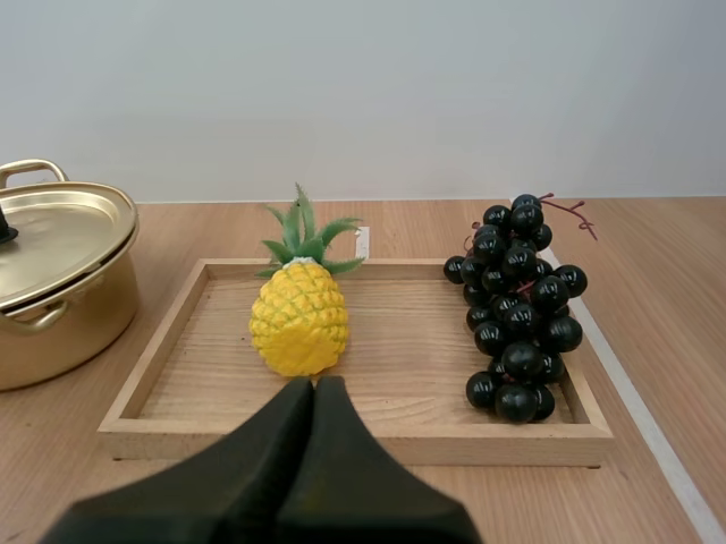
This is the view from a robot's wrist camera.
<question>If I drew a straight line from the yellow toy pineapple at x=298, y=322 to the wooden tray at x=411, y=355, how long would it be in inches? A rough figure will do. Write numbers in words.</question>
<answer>three inches</answer>
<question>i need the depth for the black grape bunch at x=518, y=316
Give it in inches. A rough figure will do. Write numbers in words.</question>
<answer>ten inches</answer>
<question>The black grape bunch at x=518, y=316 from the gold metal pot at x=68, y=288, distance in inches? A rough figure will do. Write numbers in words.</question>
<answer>ten inches</answer>
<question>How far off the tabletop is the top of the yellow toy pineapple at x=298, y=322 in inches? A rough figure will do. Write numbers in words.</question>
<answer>three inches</answer>
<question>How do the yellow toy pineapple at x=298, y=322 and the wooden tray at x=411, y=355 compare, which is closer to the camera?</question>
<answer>the yellow toy pineapple</answer>
